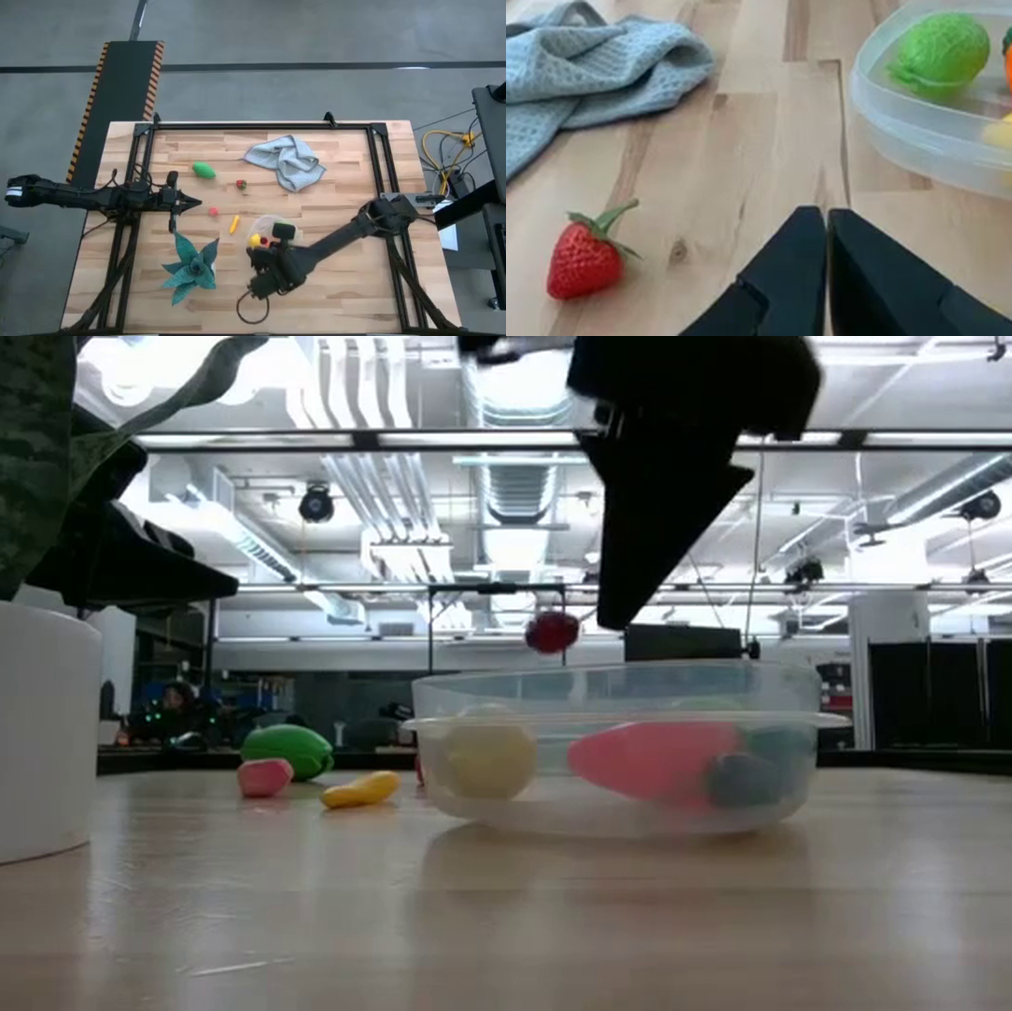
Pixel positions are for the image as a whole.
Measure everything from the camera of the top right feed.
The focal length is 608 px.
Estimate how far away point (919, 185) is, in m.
0.32
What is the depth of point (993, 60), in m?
0.41
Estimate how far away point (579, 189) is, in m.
0.35
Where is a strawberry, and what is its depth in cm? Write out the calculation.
Position in the image: (587, 258)
Edge pixels: (553, 252), (632, 248)
Span in the image = sqrt((632 - 553)^2 + (252 - 248)^2) = 79 px
Physical span: about 3.7 cm
Depth = focal length * physical span / span in the image = 608 * 3.7 / 79 = 28.5 cm
